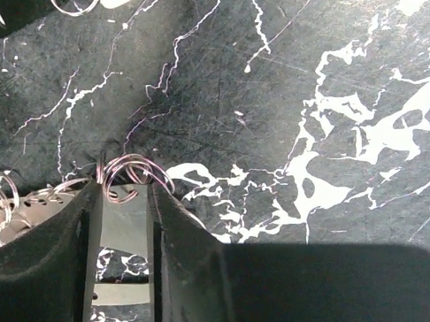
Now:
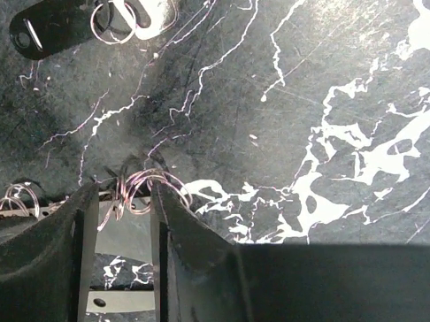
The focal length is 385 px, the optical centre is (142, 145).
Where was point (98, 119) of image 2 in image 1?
[71, 100]
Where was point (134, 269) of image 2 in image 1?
[124, 260]
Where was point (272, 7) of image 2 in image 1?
out of view
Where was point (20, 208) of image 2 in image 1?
[1, 198]
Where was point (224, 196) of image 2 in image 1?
[211, 181]
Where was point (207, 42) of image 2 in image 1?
[180, 7]
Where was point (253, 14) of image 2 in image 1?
out of view
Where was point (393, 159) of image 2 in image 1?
[400, 134]
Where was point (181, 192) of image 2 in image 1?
[165, 179]
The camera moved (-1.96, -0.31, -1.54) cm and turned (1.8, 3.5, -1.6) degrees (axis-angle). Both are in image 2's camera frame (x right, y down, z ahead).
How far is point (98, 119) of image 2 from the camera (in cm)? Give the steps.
Match in image 1: (71, 100)
Lens distortion: small
With the camera's turn undone = (71, 100) rotated by (-1.8, -3.5, 1.6) degrees = (48, 109)
Disparity in x = 48 - 98 = -50 px
Pixels from centre = 48 - 142 = -94 px
Depth = (focal length * move right - pixels from centre * move ahead) / disparity = (385 * (-1.96) - (-94) * (-1.54)) / (-50) = (-754.6 - 144.76) / (-50) = -899.36 / (-50) = 18.0 cm
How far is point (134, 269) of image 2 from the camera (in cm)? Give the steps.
Match in image 1: (124, 260)
Lens distortion: small
With the camera's turn undone = (124, 260) rotated by (-1.8, -3.5, 1.6) degrees = (97, 273)
Disparity in x = 97 - 134 = -37 px
Pixels from centre = 97 - 142 = -45 px
Depth = (focal length * move right - pixels from centre * move ahead) / disparity = (385 * (-1.96) - (-45) * (-1.54)) / (-37) = (-754.6 - 69.3) / (-37) = -823.9 / (-37) = 22.3 cm
